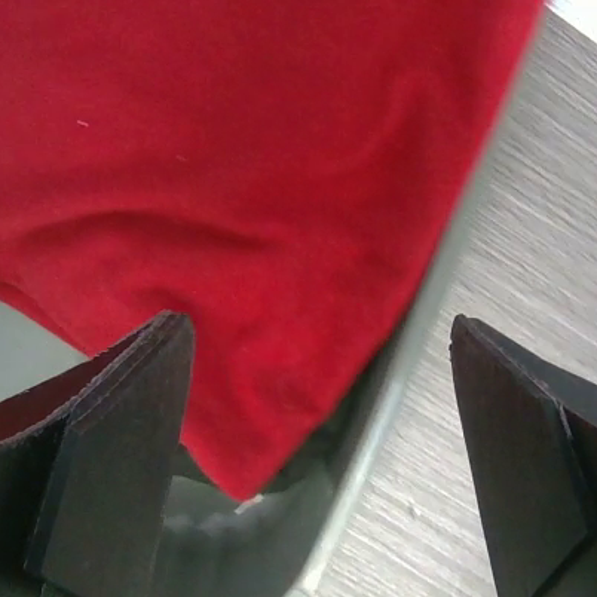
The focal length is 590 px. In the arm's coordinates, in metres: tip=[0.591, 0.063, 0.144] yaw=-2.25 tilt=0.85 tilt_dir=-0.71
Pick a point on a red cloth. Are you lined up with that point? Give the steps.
Red cloth: pixel (211, 110)
Going straight down, the gripper lands at: (316, 305)
Gap right in the picture ≈ -0.037 m
Gap up in the picture ≈ 0.069 m
Picture right, in the arm's axes = (cos(yaw), sin(yaw)) = (cos(-2.25), sin(-2.25)) = (-0.628, -0.778)
Picture up, in the arm's axes = (-sin(yaw), cos(yaw)) = (0.778, -0.628)
Move = gap right × picture right + gap up × picture up = -0.037 × (-0.628, -0.778) + 0.069 × (0.778, -0.628) = (0.077, -0.015) m
Goal = tip + move = (0.591, 0.063) + (0.077, -0.015) = (0.668, 0.048) m
Length of the move = √(0.077² + (-0.015)²) = 0.078 m
Lined up (within 0.02 m)? 0.078 ≥ 0.02, so no
